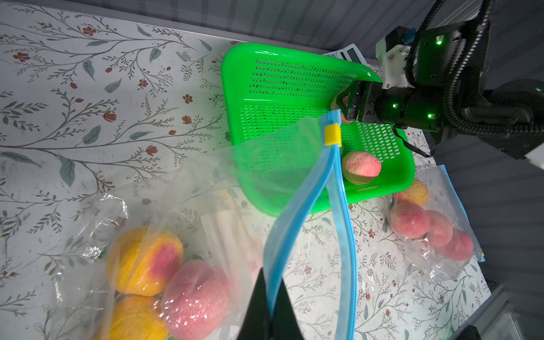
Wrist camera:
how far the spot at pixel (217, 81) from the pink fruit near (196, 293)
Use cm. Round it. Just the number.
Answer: 34
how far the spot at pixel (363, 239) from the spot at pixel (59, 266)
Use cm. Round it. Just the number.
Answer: 49
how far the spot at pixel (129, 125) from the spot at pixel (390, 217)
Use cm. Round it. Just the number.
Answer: 55
